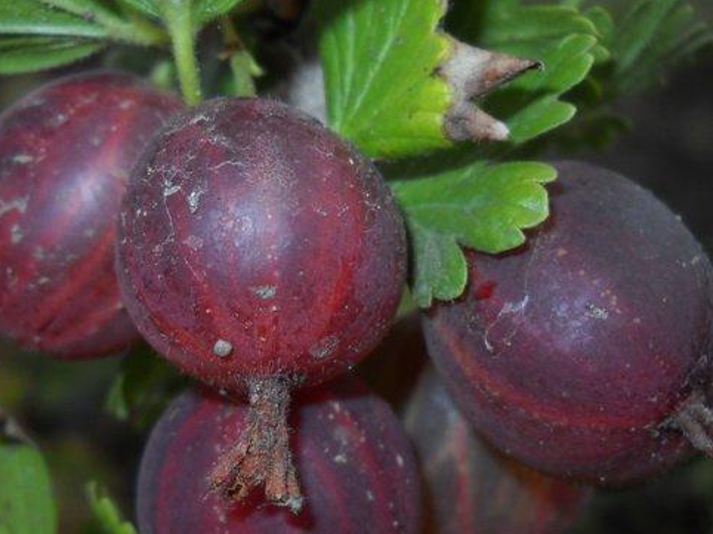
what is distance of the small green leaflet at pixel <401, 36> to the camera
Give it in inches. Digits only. 4.7
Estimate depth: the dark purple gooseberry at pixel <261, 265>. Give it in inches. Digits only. 4.3
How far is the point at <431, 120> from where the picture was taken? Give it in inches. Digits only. 4.5
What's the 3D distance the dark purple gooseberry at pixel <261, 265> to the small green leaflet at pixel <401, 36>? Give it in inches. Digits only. 0.8
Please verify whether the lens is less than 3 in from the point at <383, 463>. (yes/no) No
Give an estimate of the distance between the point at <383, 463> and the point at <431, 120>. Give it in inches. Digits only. 0.9
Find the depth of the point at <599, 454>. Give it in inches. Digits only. 4.7
